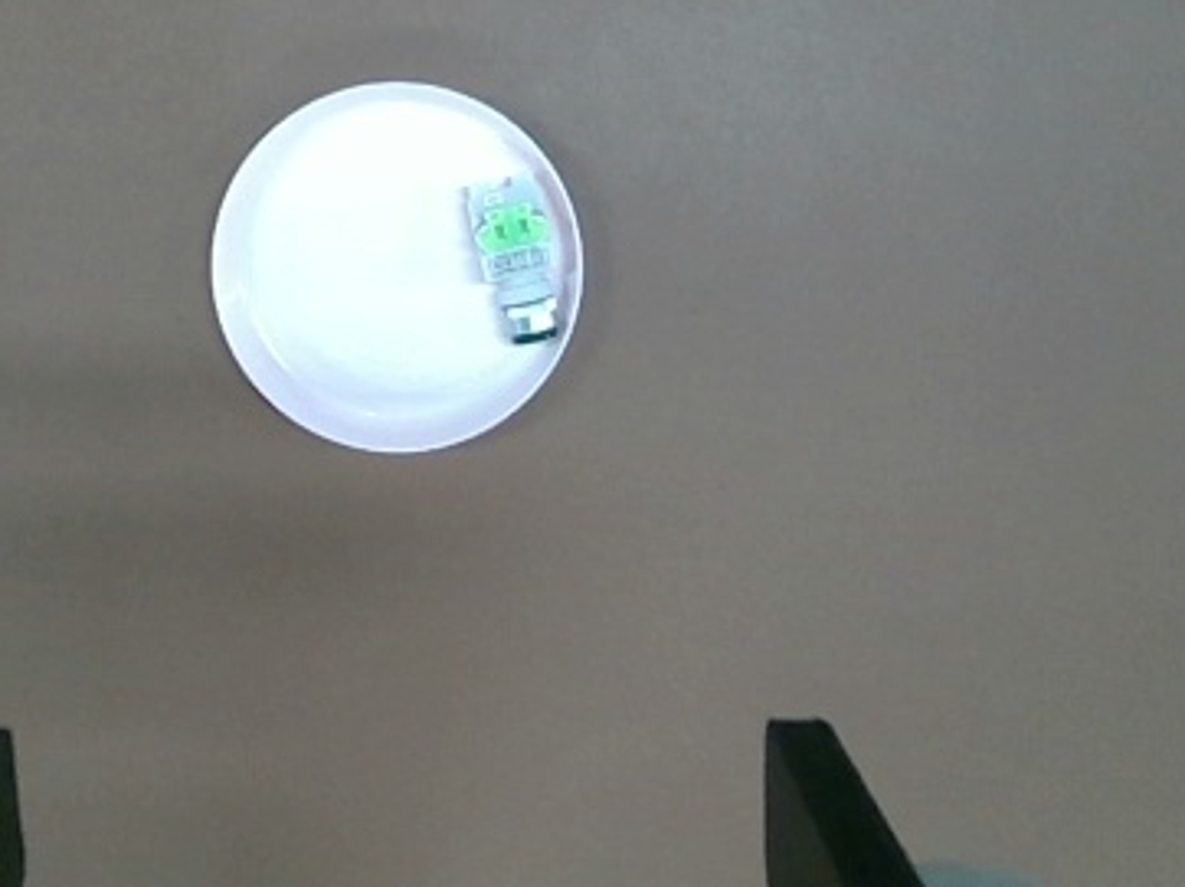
### The small white plate less wide than 40 cm?
a. Yes b. No
a

